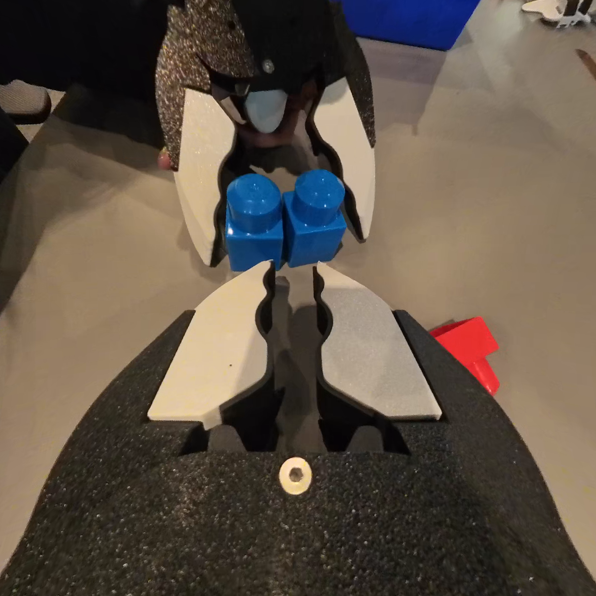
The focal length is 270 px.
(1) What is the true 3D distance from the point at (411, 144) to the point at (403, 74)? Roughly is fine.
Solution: approximately 12 cm
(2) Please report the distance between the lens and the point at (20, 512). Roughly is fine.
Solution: approximately 12 cm
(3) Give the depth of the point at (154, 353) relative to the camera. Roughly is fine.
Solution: approximately 8 cm
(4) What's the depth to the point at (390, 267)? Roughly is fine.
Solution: approximately 19 cm
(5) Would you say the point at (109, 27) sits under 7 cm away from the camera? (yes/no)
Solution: no
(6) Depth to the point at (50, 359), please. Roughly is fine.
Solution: approximately 14 cm
